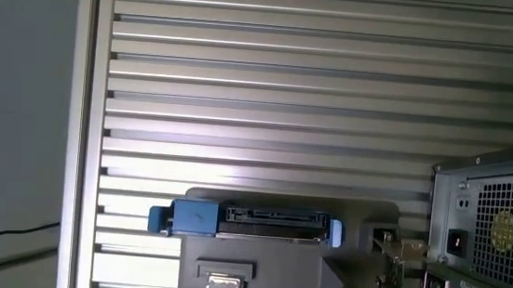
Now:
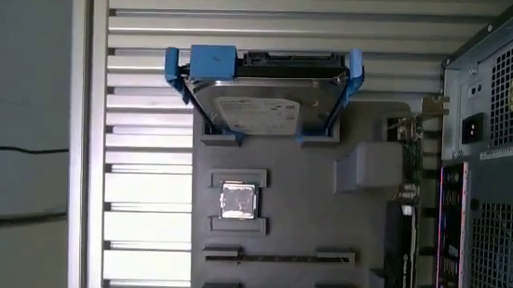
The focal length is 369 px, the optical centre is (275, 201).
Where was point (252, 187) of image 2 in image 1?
[238, 281]
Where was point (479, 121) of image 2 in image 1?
[464, 239]
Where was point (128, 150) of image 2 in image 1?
[118, 231]
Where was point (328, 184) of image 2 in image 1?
[312, 280]
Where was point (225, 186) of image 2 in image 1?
[211, 278]
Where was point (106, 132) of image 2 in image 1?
[97, 212]
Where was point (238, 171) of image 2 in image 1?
[225, 263]
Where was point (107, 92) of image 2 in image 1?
[101, 172]
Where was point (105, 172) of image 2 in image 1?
[94, 252]
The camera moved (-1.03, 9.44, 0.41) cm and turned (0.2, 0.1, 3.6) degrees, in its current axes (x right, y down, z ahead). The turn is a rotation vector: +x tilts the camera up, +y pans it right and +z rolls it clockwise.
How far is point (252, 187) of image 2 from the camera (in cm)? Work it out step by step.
In image 1: (238, 281)
Lens distortion: small
With the camera's turn undone = (238, 281) rotated by (-0.2, -0.1, -3.6) degrees = (242, 285)
Parallax in y = 285 - 187 = 98 px
Pixels from centre = 285 - 201 = 84 px
Depth = (focal length * move down - pixels from centre * move ahead) / parallax = (369 * 9.44 - 84 * 0.41) / 98 = (3483.36 - 34.44) / 98 = 3448.92 / 98 = 35.2 cm
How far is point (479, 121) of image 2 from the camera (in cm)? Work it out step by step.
In image 1: (464, 239)
Lens distortion: small
With the camera's turn undone = (464, 239) rotated by (-0.2, -0.1, -3.6) degrees = (465, 228)
Parallax in y = 228 - 121 = 107 px
Pixels from centre = 228 - 201 = 27 px
Depth = (focal length * move down - pixels from centre * move ahead) / parallax = (369 * 9.44 - 27 * 0.41) / 107 = (3483.36 - 11.07) / 107 = 3472.29 / 107 = 32.5 cm
